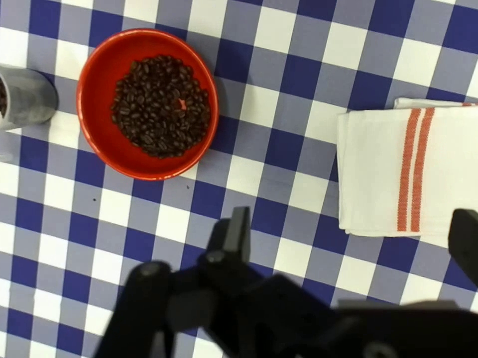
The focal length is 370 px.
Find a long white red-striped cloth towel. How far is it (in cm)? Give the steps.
Location: (428, 153)
Edges: (431, 101), (431, 234)
Span in pixels = 234 - 101 = 133 px
Actual span: about 15.2 cm
Distance = focal length * actual span / span in pixels = 370 * 15.2 / 133 = 42.3 cm
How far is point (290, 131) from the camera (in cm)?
43.2
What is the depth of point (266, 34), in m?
0.414
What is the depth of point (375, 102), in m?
0.414
